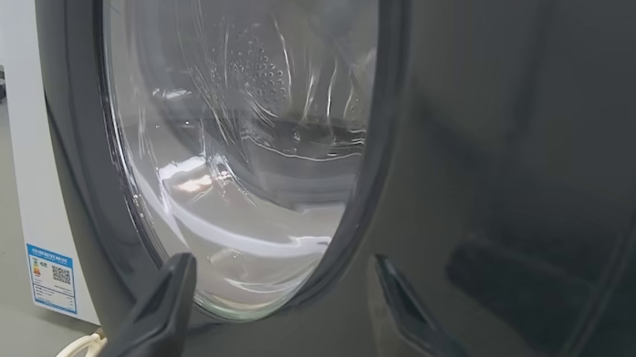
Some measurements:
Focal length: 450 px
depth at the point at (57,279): 0.538 m.
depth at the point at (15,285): 0.620 m.
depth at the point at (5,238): 0.695 m.
